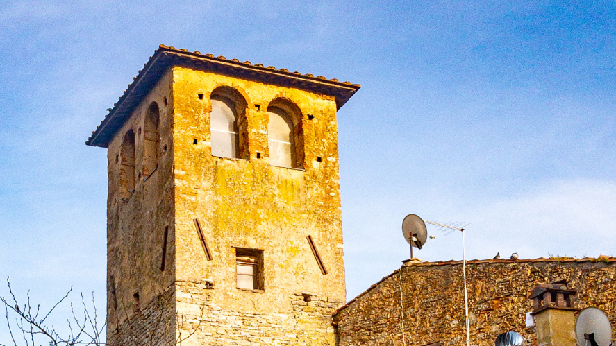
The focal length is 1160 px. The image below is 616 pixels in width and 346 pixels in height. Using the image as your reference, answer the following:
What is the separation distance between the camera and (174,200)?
23108 millimetres

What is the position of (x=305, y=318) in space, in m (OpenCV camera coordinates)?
(-0.04, 2.96, 23.60)

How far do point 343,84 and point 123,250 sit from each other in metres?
6.15

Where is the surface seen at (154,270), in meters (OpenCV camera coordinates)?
(-3.15, 2.00, 23.73)

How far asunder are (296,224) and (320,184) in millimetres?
1245

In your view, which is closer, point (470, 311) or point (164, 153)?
point (470, 311)

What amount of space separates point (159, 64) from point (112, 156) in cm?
362

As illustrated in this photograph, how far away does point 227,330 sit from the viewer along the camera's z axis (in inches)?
893

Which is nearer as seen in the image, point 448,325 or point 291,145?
point 448,325

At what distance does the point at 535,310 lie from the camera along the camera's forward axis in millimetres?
15672

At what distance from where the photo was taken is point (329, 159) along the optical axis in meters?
25.5

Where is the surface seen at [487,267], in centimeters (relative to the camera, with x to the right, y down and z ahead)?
(308, 164, 2021)

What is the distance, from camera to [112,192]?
2676cm

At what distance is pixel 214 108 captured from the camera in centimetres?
2493

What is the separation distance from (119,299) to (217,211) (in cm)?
354

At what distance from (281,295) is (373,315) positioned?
202 cm

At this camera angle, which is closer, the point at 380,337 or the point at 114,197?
the point at 380,337

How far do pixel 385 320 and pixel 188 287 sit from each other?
387 cm

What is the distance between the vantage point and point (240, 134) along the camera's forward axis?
81.7 feet

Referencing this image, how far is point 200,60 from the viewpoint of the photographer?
24.4 meters

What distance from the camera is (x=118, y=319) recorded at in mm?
25051
